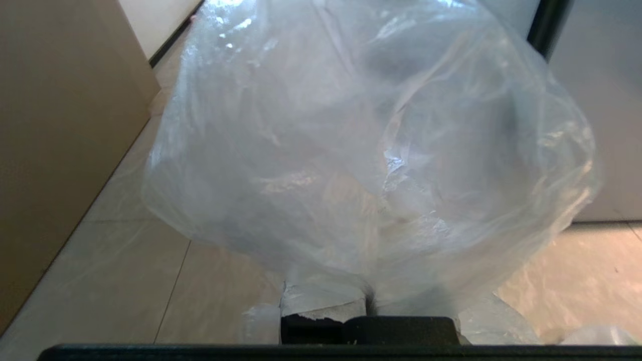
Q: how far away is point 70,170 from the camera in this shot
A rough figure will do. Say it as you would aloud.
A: Ninety-nine centimetres
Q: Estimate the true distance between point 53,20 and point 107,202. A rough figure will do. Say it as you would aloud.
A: Fifty-seven centimetres
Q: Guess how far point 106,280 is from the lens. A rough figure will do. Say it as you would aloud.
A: Eighty-six centimetres
